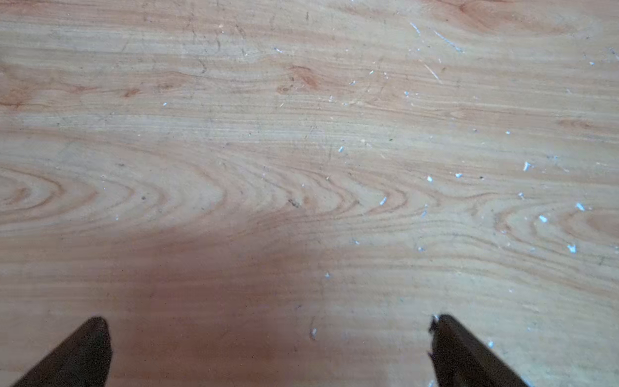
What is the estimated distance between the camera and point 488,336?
0.18m

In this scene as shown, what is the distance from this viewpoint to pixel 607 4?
0.31m

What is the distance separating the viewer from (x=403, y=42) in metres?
0.25

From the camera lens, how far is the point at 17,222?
15.3cm

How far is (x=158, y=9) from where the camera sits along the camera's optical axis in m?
0.23

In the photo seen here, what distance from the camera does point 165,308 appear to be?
0.15 metres

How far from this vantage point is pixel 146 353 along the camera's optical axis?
14.6cm

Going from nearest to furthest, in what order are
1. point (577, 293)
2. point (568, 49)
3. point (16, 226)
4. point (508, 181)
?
point (16, 226) < point (577, 293) < point (508, 181) < point (568, 49)

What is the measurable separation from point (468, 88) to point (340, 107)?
96 millimetres

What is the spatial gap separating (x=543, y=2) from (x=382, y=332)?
1.013ft

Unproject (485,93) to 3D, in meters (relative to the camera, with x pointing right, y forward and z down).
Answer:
(0.122, 0.244, -0.068)

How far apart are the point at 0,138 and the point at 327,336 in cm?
20.2

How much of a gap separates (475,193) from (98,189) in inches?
8.34

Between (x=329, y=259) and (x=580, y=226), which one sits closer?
(x=329, y=259)

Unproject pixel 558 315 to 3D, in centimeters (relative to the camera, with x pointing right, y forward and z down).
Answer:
(11.8, 18.8, 5.3)

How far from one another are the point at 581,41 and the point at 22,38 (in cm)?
42.7

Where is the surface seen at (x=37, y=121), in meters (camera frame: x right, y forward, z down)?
(-0.161, 0.174, -0.039)

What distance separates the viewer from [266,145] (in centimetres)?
19.6

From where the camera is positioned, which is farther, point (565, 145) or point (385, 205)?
point (565, 145)

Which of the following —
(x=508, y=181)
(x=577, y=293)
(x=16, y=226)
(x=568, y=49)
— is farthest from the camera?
(x=568, y=49)

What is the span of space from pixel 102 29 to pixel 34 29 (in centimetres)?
4.6

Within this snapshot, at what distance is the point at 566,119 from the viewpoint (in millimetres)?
246
